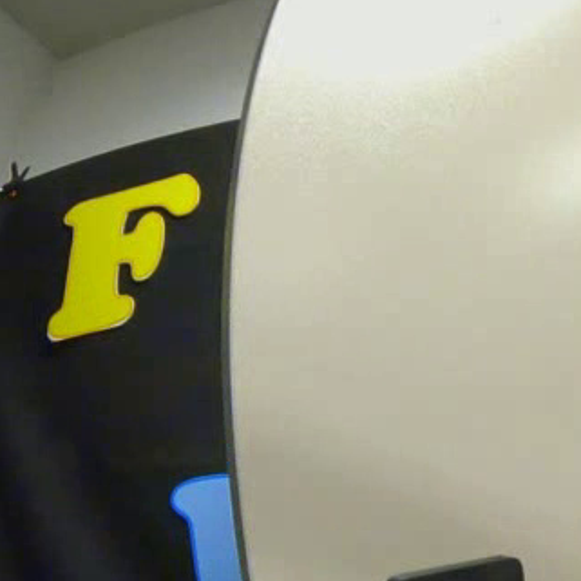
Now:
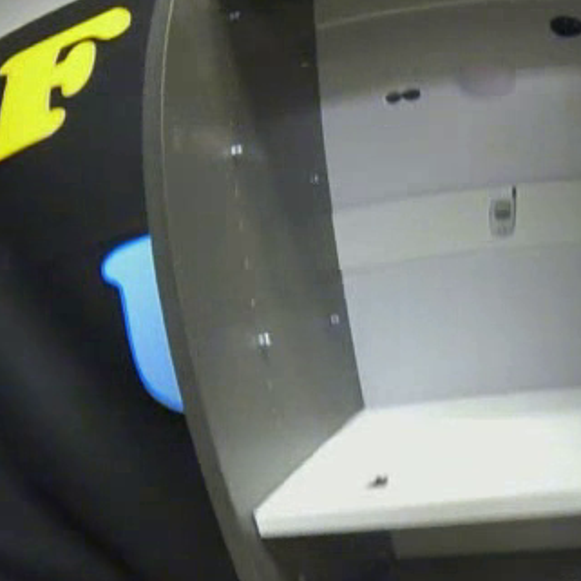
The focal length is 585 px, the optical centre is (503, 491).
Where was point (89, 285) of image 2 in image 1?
[156, 508]
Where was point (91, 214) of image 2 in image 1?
[159, 431]
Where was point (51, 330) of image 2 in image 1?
[115, 545]
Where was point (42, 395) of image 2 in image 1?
out of view
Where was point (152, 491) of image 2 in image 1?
out of view
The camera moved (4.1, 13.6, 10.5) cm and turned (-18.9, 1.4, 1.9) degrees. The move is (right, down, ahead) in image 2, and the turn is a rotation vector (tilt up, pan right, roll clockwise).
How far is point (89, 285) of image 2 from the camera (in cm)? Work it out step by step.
Same point in image 1: (156, 508)
Lens distortion: too large to triangulate
Depth ≈ 59.7 cm
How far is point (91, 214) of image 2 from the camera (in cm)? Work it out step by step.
Same point in image 1: (159, 431)
Lens distortion: too large to triangulate
Depth ≈ 55.5 cm
